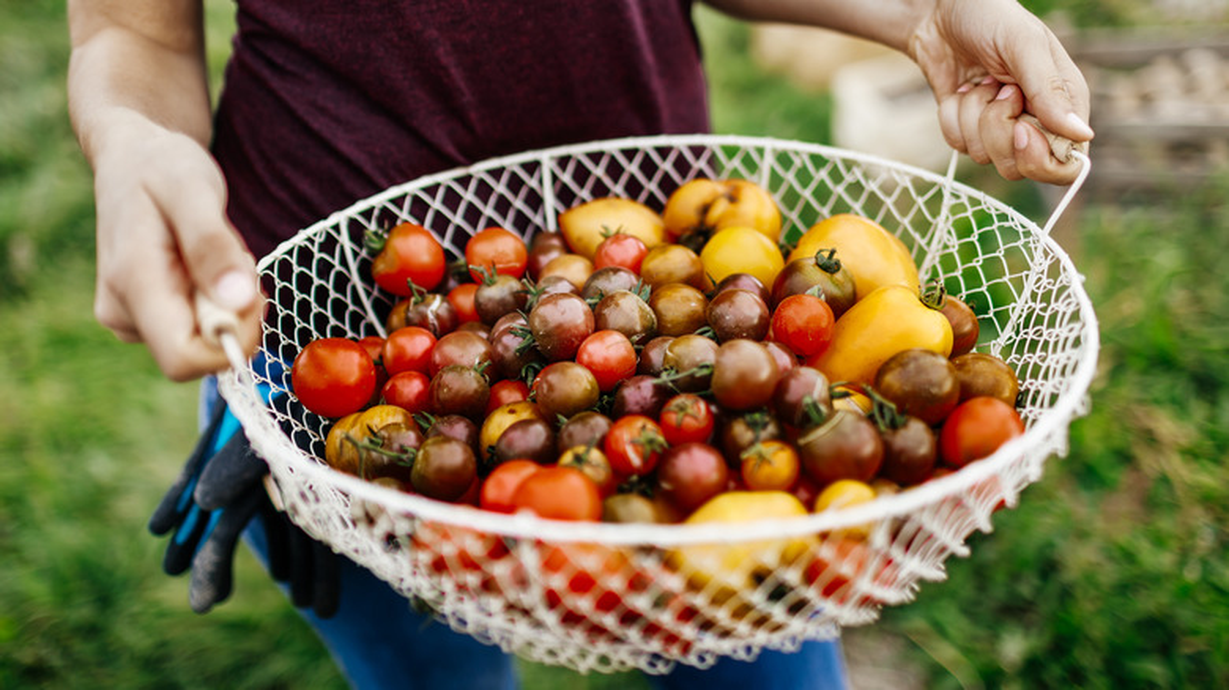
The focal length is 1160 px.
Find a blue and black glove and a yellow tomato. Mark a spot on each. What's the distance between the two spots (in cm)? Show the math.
Blue and black glove: at (226, 517), depth ≈ 68.0 cm
Yellow tomato: at (881, 334), depth ≈ 61.9 cm
Offset in the image plane ≈ 38.6 cm
Depth offset = 68.0 - 61.9 = 6.1 cm
Distance = √(offset in the image plane² + depth offset²) = √(38.6² + 6.1²) = 39.1 cm
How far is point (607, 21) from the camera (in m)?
0.76
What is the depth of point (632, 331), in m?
0.64
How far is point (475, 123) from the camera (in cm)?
76.7
